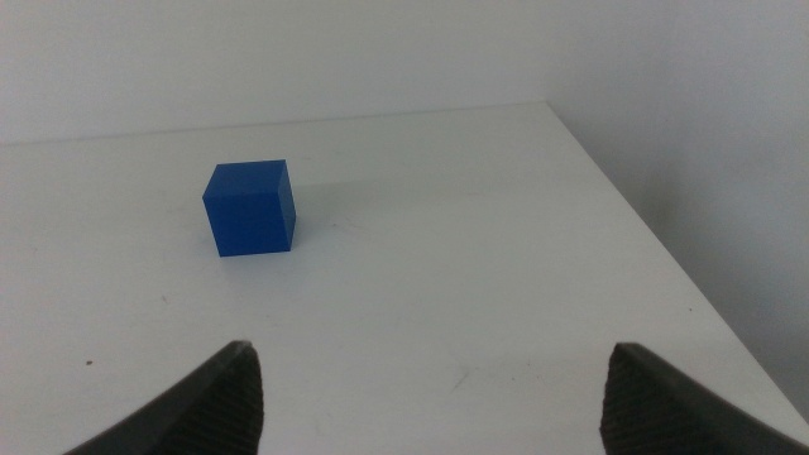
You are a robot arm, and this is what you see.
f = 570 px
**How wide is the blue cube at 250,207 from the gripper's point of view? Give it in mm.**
61 millimetres, roughly.

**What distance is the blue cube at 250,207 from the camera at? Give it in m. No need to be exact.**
About 0.39 metres.

